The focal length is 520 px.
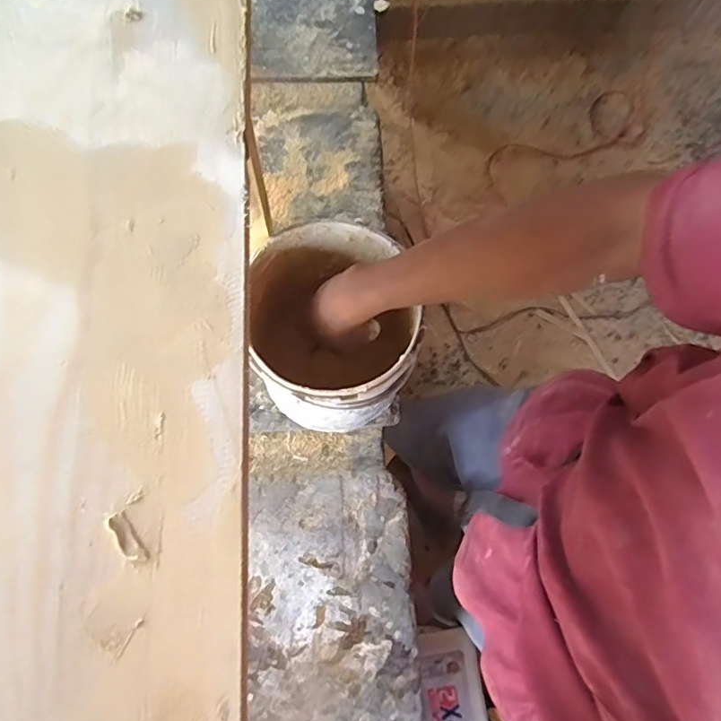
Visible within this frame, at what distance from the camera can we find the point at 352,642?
57.8cm

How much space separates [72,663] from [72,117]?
0.215 metres

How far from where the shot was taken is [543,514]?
0.398m

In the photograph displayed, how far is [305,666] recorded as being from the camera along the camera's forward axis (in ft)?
1.873

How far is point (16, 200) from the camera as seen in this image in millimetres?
213

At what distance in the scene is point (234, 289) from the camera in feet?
0.679

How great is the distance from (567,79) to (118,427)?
1931mm

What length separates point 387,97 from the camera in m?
1.561

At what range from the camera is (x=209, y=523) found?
18.2 centimetres

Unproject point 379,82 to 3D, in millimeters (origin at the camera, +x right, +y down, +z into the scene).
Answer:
(55, -816, 1588)

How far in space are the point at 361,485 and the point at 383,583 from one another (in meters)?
0.114

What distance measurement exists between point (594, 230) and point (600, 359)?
124.9 centimetres

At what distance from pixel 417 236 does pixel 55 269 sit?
1.297 m

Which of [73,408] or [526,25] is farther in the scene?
[526,25]

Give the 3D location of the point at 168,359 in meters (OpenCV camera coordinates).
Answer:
(-0.073, 0.000, 0.197)

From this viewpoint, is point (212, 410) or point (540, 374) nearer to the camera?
point (212, 410)

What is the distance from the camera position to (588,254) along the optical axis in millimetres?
369

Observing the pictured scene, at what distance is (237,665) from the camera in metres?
0.168

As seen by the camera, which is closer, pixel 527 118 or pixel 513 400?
pixel 513 400

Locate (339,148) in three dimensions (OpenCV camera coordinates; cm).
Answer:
(-3.1, -30.0, 76.1)

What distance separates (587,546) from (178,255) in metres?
0.295

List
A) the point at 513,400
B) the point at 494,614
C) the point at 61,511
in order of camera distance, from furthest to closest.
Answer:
the point at 513,400 > the point at 494,614 > the point at 61,511

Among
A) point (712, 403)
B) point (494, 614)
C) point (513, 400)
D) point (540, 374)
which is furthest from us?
point (540, 374)
